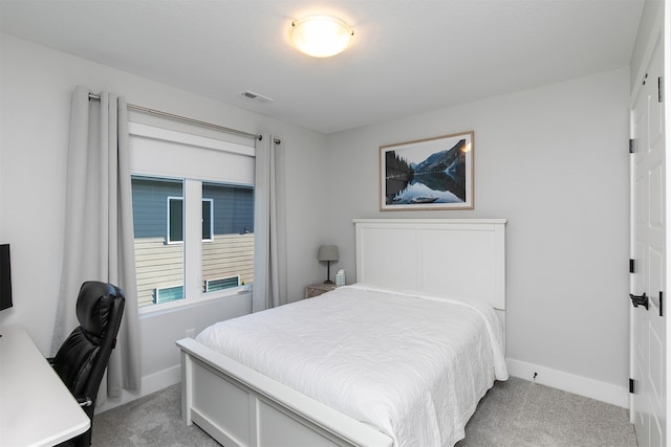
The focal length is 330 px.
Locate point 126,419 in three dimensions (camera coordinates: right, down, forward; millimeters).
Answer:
(-1494, 1401, 2367)

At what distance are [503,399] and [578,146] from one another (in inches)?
83.2

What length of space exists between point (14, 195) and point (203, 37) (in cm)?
159

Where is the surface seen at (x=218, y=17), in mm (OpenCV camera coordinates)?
(-675, -1192, 1912)

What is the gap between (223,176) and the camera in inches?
131

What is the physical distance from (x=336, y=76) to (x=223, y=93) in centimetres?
109

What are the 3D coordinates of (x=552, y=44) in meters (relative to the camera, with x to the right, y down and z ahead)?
(1.43, -1.19, 2.19)

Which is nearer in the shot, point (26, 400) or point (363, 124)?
point (26, 400)

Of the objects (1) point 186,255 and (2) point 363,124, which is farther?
(2) point 363,124

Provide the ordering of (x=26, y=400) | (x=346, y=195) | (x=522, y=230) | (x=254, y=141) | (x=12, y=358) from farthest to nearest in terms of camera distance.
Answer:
(x=346, y=195) → (x=254, y=141) → (x=522, y=230) → (x=12, y=358) → (x=26, y=400)

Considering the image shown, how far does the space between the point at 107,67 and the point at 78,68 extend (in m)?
0.19

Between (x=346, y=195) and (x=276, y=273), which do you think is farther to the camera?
(x=346, y=195)

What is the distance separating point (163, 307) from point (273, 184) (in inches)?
61.6

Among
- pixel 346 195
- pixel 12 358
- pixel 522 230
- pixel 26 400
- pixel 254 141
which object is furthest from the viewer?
pixel 346 195

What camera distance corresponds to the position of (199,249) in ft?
10.5

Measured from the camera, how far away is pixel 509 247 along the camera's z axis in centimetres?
303

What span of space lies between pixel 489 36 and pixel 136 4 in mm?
2074

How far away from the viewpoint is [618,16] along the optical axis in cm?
189

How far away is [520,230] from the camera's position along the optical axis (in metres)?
2.98

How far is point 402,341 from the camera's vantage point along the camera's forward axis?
204cm

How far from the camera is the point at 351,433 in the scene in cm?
137

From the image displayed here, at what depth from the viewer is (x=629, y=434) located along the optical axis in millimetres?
2152

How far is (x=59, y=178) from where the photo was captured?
7.60 feet
